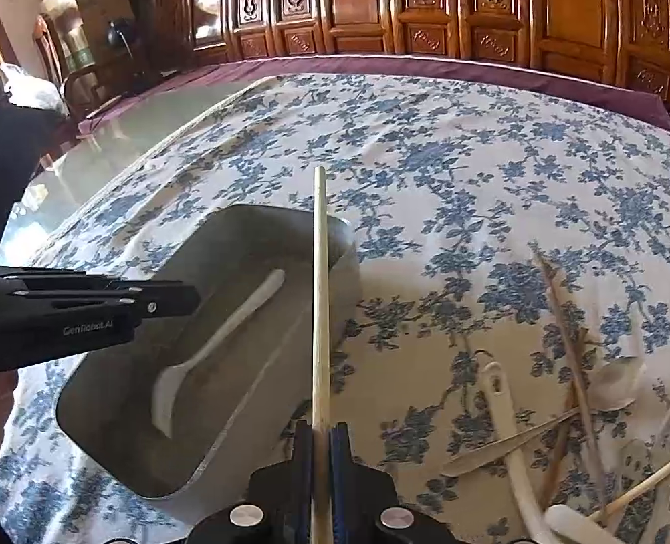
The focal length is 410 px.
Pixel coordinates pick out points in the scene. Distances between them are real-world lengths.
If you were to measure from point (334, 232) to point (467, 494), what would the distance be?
18.5cm

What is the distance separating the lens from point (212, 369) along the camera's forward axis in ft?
0.877

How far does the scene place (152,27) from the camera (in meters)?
1.679

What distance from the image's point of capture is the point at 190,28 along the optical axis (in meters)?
1.599

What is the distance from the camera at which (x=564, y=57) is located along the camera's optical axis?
96.8 centimetres

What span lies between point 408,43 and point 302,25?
1.376 feet

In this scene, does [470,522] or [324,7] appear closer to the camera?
[470,522]

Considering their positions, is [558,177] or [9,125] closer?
[9,125]

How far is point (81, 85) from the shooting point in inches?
56.82

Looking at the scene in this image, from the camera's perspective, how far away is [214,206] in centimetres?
42.8

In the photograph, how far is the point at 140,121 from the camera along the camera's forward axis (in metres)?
0.785

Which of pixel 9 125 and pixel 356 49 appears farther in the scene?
pixel 356 49

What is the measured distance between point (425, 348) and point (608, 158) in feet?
1.204

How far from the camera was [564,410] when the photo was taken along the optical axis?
20.7cm

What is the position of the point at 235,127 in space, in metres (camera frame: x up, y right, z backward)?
(0.229, -0.151, -0.602)

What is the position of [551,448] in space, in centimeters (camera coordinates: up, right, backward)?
(-9.4, 12.3, -19.2)

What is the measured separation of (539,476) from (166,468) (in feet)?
0.724

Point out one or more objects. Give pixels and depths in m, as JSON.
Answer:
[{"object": "pale wooden chopstick", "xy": [320, 299], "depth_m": 0.149}]
